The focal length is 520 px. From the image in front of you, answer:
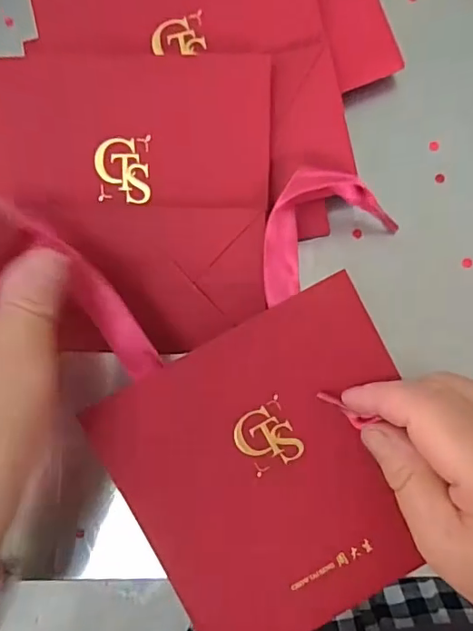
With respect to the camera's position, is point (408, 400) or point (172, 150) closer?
point (408, 400)

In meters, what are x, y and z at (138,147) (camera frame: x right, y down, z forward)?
(-0.047, -0.080, 0.262)

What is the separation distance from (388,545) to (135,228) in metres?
0.193

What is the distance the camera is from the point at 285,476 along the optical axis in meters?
0.236

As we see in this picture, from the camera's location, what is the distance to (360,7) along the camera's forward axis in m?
0.276

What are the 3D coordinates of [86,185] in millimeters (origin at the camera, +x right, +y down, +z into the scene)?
(-73, -62, 264)

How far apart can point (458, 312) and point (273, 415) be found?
19.3cm

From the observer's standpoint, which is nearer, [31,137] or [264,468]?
[264,468]

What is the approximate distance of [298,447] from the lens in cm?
23.7

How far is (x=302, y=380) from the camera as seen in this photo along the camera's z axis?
241 mm

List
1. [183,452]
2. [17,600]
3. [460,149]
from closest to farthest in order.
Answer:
1. [183,452]
2. [460,149]
3. [17,600]

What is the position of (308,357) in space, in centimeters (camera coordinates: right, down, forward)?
(3.4, 2.0, 24.2)

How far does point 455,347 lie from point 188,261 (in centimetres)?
21.6

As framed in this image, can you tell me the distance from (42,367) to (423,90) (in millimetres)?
285

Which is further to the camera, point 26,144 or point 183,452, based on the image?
point 26,144

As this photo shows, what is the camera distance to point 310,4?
0.272m

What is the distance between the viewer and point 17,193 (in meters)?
0.260

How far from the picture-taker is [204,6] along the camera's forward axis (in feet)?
0.915

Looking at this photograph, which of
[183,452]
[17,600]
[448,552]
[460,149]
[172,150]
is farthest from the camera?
[17,600]

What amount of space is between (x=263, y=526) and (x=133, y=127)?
0.662 feet

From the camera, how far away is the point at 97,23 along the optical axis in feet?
0.937

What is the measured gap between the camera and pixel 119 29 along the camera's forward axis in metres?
0.283

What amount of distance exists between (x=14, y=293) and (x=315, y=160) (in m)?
0.154
